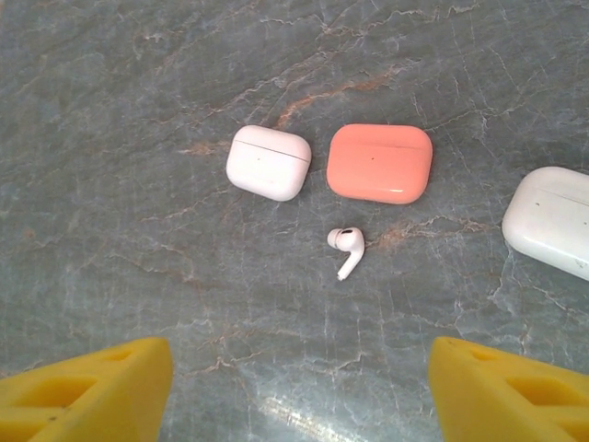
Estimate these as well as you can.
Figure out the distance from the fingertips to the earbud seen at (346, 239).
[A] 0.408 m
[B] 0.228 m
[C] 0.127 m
[C] 0.127 m
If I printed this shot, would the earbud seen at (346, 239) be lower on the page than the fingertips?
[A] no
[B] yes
[A] no
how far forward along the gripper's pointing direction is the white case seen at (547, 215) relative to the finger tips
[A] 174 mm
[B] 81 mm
[B] 81 mm
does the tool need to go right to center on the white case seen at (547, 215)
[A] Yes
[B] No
[A] Yes
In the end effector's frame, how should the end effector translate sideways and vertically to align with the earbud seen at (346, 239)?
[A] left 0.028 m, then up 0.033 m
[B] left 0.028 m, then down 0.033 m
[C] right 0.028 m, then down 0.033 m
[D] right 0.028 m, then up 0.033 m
[C] right 0.028 m, then down 0.033 m
